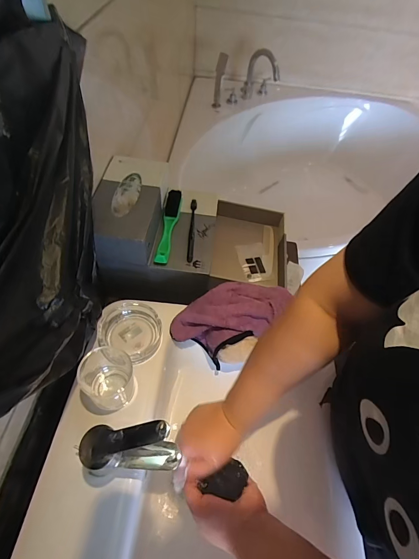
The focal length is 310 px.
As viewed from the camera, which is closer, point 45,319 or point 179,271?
point 45,319

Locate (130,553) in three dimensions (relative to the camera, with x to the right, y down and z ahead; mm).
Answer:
(-108, 375, 424)

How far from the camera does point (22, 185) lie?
11.92 inches

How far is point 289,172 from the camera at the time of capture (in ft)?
6.672

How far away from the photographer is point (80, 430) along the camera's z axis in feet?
1.533

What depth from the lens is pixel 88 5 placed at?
3.597ft

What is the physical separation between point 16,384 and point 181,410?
1.193 feet

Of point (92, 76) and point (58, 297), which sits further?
point (92, 76)

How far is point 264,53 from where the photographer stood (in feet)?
5.113

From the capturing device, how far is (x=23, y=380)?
28.6 cm

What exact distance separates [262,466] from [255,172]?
176.7 cm

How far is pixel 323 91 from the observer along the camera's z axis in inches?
77.75

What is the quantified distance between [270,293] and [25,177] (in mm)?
415

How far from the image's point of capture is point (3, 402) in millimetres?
265

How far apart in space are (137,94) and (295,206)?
47.66 inches

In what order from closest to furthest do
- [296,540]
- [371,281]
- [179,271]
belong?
[371,281], [296,540], [179,271]

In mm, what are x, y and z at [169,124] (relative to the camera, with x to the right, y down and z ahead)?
(-246, -945, 1888)

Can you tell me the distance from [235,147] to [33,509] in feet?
6.023

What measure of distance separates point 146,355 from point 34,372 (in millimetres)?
240

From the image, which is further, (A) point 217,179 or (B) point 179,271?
(A) point 217,179

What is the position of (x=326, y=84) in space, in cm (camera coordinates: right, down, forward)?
(73.4, -122.9, 194.9)

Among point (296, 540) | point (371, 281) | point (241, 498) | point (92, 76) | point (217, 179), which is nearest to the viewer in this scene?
point (371, 281)

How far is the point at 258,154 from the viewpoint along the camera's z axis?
1904mm
